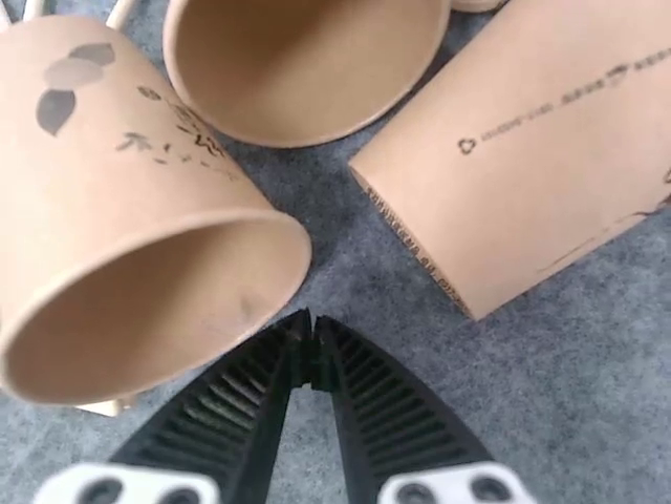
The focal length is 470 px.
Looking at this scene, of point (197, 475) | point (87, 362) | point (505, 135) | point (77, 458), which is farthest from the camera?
point (77, 458)

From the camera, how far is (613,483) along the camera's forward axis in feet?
0.44

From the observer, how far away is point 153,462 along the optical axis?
0.08m

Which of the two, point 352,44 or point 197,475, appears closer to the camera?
point 197,475

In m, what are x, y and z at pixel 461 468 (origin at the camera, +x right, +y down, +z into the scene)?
(0.019, 0.035, 0.077)

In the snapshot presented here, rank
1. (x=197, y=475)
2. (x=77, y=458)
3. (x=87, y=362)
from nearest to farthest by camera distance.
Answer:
(x=197, y=475)
(x=87, y=362)
(x=77, y=458)

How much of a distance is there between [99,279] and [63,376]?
0.04 meters

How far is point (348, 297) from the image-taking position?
0.15 m

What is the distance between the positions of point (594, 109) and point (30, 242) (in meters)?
0.11

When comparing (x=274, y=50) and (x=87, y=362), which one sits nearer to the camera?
(x=87, y=362)

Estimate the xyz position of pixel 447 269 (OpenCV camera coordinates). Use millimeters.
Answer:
(22, 4, 103)

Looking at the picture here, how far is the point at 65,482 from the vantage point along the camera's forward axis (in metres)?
0.07

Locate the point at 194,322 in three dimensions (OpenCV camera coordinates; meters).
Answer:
(-0.048, 0.022, 0.149)

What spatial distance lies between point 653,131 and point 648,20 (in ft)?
0.07

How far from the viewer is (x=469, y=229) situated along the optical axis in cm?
10.2

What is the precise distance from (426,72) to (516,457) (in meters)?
0.13

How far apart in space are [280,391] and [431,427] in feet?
0.11

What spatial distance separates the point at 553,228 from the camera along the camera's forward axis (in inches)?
4.00

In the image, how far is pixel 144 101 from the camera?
11.3 cm

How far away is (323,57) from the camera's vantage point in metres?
0.16

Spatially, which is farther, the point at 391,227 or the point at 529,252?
the point at 391,227

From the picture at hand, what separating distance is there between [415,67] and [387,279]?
6.8 cm

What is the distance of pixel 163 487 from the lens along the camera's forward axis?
0.232ft
